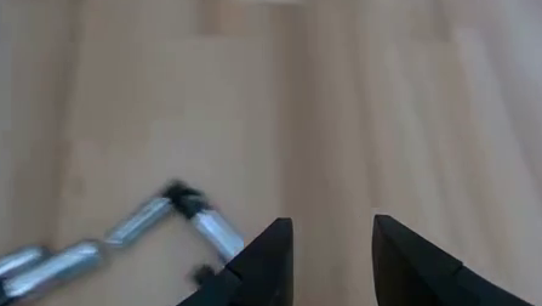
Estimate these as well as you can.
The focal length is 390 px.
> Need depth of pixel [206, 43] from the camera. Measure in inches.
Looking through the camera, pixel [206, 43] is about 9.3 inches away.
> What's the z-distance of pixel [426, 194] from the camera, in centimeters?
From where the picture was taken, pixel [426, 194] is about 20.8 centimeters away.
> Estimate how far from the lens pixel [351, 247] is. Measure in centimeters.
Looking through the camera, pixel [351, 247] is about 19.5 centimeters away.
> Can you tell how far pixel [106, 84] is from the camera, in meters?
Pixel [106, 84] sits 0.223 meters from the camera.
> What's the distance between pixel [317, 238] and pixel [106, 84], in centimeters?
From pixel [317, 238] to pixel [106, 84] it is 14.2 centimeters.
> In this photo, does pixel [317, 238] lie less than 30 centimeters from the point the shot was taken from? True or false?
True
